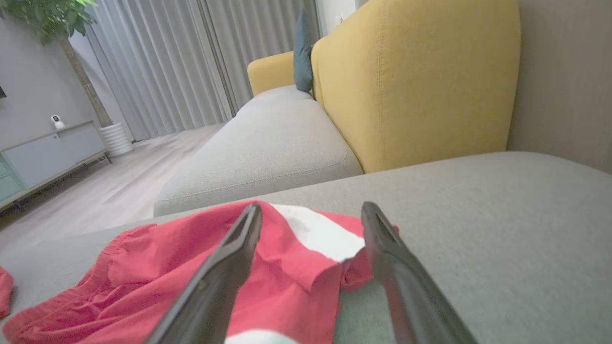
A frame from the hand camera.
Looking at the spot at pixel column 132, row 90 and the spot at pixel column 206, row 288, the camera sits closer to the spot at pixel column 206, row 288.
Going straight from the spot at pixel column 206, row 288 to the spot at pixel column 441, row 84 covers 53.8 cm.
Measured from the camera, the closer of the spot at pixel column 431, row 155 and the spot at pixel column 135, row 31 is the spot at pixel column 431, row 155.
